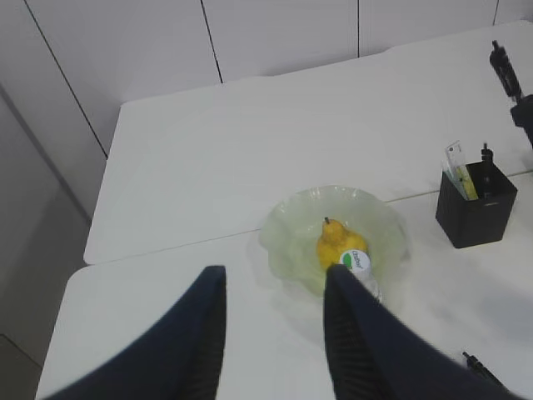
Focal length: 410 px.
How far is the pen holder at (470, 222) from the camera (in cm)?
61.5
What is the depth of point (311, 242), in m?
0.677
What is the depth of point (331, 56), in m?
1.171
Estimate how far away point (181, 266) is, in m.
0.689
